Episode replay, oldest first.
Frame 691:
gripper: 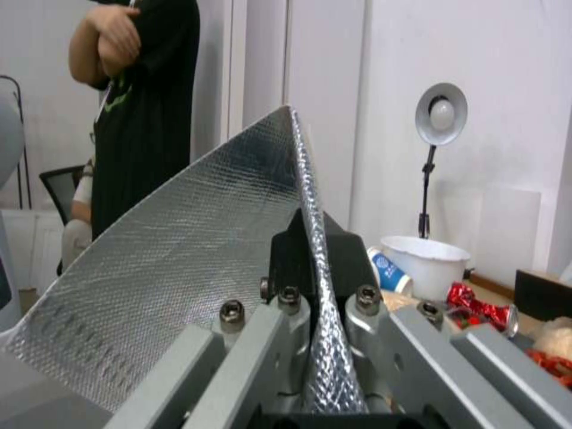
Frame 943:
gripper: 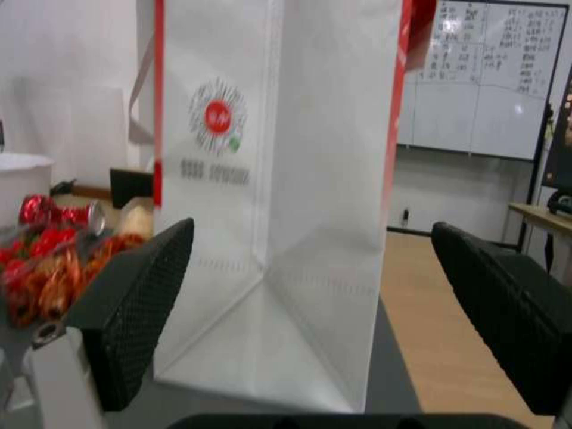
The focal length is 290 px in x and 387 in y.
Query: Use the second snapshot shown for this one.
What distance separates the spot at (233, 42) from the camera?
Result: The depth is 22 cm.
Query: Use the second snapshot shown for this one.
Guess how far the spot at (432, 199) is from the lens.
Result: Roughly 284 cm.
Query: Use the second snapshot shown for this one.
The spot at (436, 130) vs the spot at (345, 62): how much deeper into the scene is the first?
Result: About 219 cm further away.
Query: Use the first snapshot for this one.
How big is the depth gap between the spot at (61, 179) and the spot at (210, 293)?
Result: About 153 cm further away.
